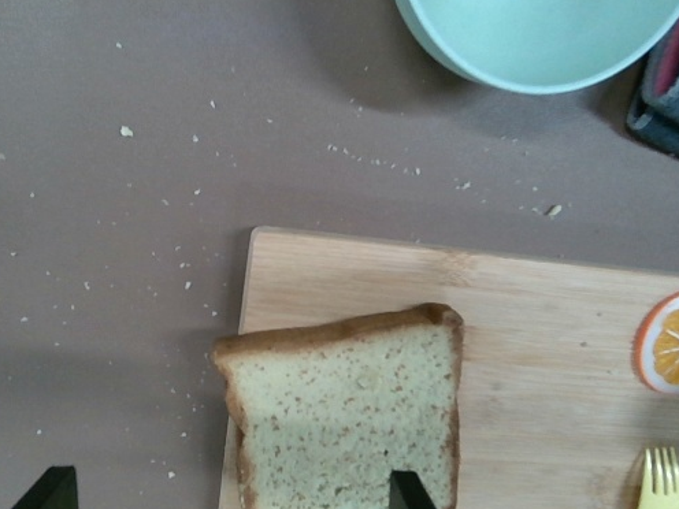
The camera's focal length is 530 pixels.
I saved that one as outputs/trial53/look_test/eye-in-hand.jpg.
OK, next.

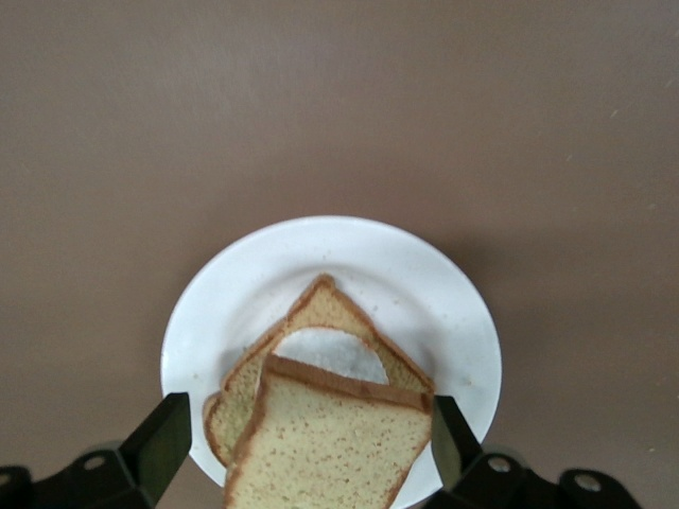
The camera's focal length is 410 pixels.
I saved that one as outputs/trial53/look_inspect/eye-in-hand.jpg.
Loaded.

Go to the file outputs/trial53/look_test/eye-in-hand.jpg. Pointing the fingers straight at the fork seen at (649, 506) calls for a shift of 22 centimeters to the right and 7 centimeters down.
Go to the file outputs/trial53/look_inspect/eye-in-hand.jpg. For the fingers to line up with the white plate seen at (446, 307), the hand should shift 8 centimeters to the right.
